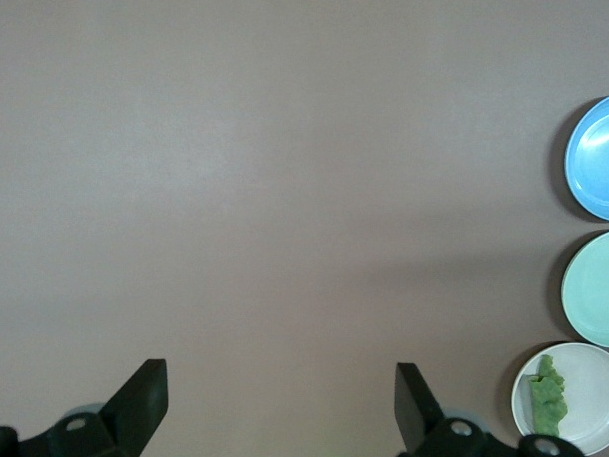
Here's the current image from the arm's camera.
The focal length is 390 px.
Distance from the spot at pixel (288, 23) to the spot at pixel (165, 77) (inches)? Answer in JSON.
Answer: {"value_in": 8.1}
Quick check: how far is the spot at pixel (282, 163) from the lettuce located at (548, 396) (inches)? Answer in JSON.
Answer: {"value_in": 22.8}
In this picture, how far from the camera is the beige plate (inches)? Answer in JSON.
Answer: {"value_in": 25.4}
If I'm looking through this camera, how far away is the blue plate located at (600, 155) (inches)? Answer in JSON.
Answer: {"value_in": 23.5}
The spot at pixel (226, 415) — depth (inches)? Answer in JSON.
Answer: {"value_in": 26.2}
